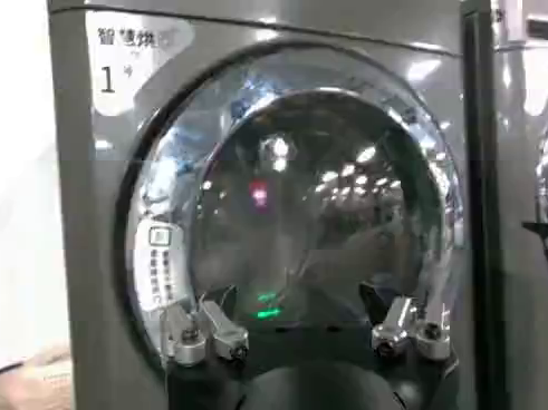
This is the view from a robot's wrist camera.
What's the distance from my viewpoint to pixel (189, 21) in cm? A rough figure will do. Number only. 47
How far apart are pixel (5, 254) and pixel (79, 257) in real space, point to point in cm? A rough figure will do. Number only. 90
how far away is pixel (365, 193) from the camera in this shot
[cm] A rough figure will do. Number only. 59
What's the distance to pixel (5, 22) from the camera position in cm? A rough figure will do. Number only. 115
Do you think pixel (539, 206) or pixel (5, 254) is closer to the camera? pixel (539, 206)
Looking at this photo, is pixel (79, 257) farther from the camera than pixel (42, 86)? no
